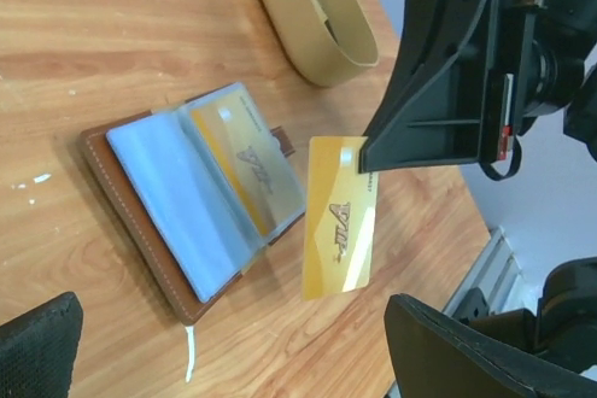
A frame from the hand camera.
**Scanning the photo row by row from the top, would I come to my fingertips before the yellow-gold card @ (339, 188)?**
No

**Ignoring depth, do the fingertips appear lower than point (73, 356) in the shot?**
No

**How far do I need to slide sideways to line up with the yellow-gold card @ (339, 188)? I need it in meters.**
Right 0.052 m

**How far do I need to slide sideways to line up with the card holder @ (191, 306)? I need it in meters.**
Left 0.023 m

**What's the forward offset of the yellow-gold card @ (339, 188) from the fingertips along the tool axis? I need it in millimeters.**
114 mm

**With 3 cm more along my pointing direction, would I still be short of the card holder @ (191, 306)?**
Yes

